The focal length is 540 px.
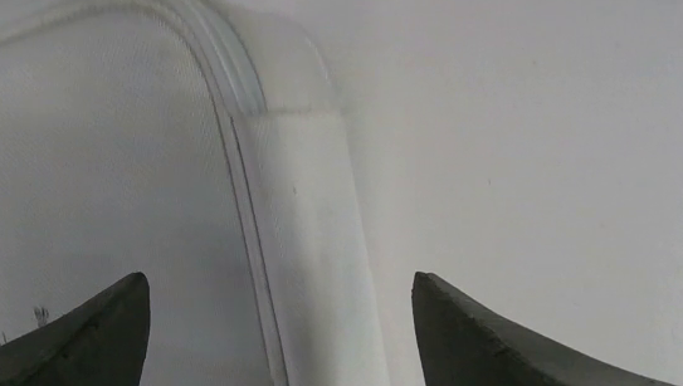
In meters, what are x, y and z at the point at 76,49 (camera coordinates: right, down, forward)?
(-0.083, -0.045, 0.164)

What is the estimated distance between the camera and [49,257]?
0.183 meters

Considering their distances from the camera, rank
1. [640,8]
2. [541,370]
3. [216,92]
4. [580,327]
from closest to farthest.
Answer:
[541,370] → [216,92] → [640,8] → [580,327]

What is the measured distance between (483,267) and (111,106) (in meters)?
0.158

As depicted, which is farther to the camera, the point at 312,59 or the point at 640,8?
the point at 312,59

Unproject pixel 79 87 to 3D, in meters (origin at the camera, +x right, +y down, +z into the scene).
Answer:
(-0.083, -0.034, 0.166)

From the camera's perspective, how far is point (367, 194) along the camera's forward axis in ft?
0.793

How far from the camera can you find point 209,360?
167 millimetres

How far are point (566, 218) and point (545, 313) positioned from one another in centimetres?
4.0

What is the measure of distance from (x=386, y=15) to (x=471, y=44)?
0.036 meters

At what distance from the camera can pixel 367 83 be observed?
0.234 metres

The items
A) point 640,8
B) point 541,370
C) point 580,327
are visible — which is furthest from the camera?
point 580,327

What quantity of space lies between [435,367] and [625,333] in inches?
5.08

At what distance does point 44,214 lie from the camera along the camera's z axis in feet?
0.591

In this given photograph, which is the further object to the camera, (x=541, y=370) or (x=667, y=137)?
(x=667, y=137)

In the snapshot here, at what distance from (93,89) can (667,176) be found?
0.660 ft

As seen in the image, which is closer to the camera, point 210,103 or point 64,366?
point 64,366

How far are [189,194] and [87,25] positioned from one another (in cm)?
6.1

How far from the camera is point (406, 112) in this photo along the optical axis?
0.232 metres

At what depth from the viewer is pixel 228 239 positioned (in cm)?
15.8

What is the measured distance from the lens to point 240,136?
0.153 metres

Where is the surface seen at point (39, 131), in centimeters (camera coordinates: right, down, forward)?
(-10.2, -2.1, 17.5)

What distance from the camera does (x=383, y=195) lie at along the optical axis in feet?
0.786
